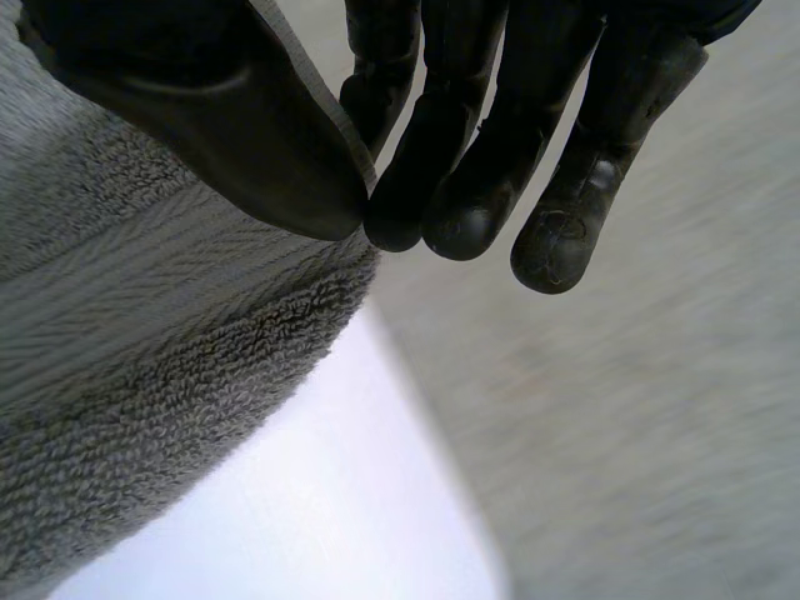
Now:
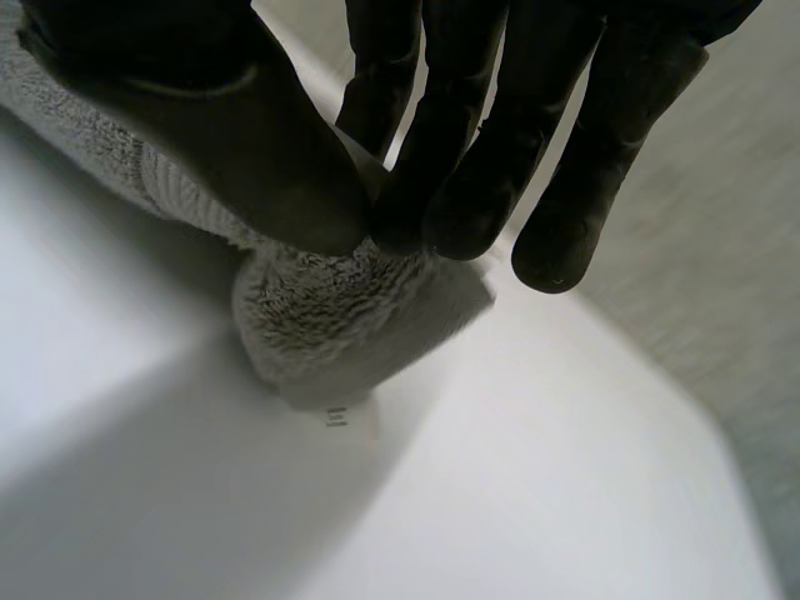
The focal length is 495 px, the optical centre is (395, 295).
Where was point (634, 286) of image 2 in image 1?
[486, 434]
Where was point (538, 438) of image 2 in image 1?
out of view
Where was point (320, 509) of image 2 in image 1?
out of view
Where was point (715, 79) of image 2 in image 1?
[608, 286]
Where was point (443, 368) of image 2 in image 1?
[220, 522]
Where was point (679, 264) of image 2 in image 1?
[529, 430]
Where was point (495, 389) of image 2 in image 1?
[271, 549]
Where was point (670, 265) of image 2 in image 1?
[522, 428]
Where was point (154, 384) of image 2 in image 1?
out of view
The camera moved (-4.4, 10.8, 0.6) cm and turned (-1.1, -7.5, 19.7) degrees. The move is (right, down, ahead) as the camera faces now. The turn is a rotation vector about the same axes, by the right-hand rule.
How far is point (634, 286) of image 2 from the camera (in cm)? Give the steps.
Match in image 1: (486, 434)
Lens distortion: small
Without the rotation = (486, 434) rotated by (1.1, 7.5, -19.7) degrees = (595, 378)
Parallax in y = 378 - 286 = 92 px
Pixels from centre = 378 - 295 = 83 px
Depth = (focal length · move down - pixels from centre · move ahead) / parallax = (495 · 10.8 - 83 · 0.6) / 92 = (5346 - 49.8) / 92 = 5296.2 / 92 = 57.6 cm
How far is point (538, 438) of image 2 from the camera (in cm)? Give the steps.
Match in image 1: out of view, so can't triangulate
Depth ≈ 30.9 cm
